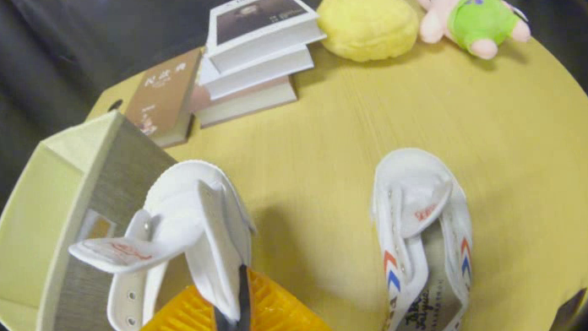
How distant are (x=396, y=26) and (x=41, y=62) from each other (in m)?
1.065

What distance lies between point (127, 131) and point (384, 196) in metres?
0.246

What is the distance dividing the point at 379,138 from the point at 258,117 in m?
0.179

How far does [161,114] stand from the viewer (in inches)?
16.91

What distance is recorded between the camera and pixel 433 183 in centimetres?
21.4

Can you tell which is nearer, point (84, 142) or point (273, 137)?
point (84, 142)

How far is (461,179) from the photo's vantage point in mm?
266

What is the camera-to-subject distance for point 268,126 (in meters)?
0.387

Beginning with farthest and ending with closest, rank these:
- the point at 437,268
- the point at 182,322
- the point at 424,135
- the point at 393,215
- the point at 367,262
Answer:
the point at 424,135 > the point at 367,262 > the point at 393,215 > the point at 437,268 > the point at 182,322

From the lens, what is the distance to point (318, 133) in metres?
0.357

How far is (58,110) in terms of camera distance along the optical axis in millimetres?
702

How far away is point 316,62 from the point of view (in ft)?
1.429

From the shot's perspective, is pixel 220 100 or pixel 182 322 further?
pixel 220 100

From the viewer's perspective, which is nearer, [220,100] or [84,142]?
[84,142]

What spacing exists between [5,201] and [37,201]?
55.3cm

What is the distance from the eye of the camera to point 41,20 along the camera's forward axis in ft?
1.701

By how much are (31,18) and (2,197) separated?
734 millimetres

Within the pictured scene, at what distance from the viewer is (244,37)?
1.129 ft

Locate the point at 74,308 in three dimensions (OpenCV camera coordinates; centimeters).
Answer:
(-15.3, 12.5, 12.8)

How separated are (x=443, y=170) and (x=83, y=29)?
3.441ft

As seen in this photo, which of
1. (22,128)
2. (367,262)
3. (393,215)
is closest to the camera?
(393,215)

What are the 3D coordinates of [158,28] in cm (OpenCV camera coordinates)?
(-39.5, -49.9, 68.7)

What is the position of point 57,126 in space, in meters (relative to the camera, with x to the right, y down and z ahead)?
(-0.822, -0.169, 0.710)
